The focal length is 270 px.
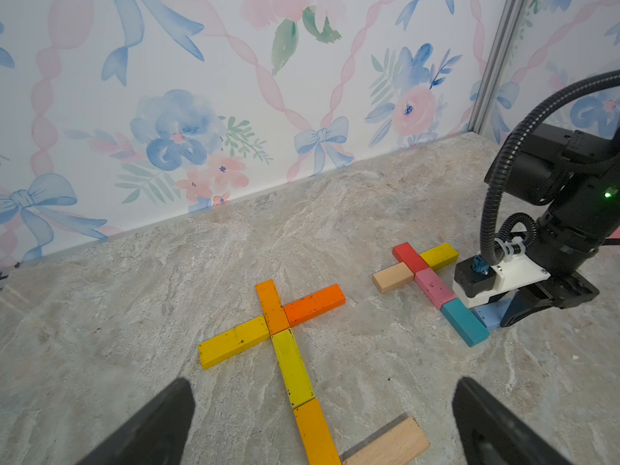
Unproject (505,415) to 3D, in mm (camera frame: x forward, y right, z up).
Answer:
(70, 52, -46)

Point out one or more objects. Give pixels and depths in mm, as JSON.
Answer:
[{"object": "pink block", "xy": [433, 288], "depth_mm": 403}]

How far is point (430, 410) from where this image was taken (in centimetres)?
30.6

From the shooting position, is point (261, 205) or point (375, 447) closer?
point (375, 447)

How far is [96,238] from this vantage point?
0.58 m

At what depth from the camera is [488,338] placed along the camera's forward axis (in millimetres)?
358

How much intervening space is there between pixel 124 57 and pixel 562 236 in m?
0.63

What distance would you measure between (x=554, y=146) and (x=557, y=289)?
5.67 inches

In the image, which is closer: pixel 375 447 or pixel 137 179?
pixel 375 447

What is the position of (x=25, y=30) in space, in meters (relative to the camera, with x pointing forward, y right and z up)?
(0.390, -0.381, 0.255)

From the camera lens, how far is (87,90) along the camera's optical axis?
0.45 meters

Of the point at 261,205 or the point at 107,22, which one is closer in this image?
the point at 107,22

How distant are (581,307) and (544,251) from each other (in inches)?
7.84

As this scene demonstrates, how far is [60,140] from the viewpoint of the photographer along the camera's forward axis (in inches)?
18.58

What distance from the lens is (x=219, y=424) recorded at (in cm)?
31.6

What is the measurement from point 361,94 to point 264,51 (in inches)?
9.24

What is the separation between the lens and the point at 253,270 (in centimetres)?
47.0

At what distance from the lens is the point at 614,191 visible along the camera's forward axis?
222 millimetres
